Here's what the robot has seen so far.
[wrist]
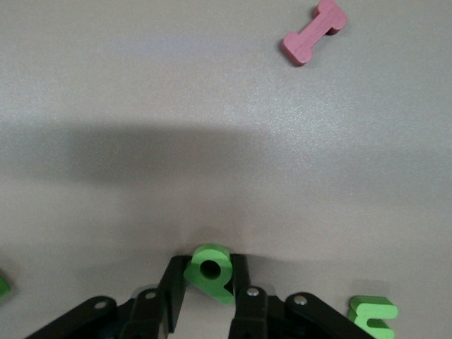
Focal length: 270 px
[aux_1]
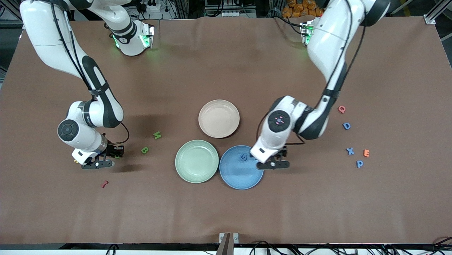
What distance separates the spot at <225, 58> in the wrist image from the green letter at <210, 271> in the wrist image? 11.5cm.
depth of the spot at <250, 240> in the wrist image 15.4cm.
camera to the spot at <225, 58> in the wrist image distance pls 14.2cm.
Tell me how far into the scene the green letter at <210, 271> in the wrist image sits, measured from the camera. 15.3cm.
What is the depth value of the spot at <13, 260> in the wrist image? 15.1cm.
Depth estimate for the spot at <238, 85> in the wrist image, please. 14.4cm.
